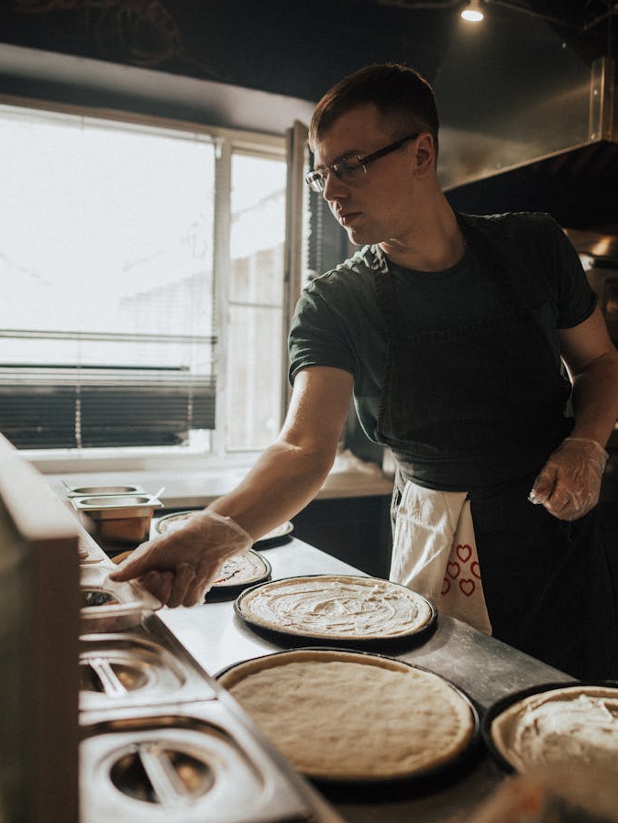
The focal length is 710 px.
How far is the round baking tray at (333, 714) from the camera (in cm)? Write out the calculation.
Endpoints: (217, 681), (478, 716)
True span ≈ 28.2 cm
Span in the image = √((478 - 217)² + (716 - 681)²) = 263 px
Depth = focal length · true span / span in the image = 710 · 28.2 / 263 = 76.1 cm
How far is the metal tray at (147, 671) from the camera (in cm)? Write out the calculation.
Endpoints: (79, 698), (216, 692)
True span ≈ 16.3 cm
Span in the image = √((216 - 79)² + (698 - 692)²) = 137 px
Depth = focal length · true span / span in the image = 710 · 16.3 / 137 = 84.5 cm
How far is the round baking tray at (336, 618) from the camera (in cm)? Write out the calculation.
Endpoints: (234, 605), (438, 617)
True span ≈ 34.0 cm
Span in the image = √((438 - 234)² + (617 - 605)²) = 204 px
Depth = focal length · true span / span in the image = 710 · 34.0 / 204 = 118.3 cm
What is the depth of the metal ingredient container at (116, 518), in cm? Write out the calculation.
Endpoints: (74, 507), (161, 503)
True span ≈ 21.1 cm
Span in the image = √((161 - 74)² + (507 - 503)²) = 87 px
Depth = focal length · true span / span in the image = 710 · 21.1 / 87 = 172.2 cm
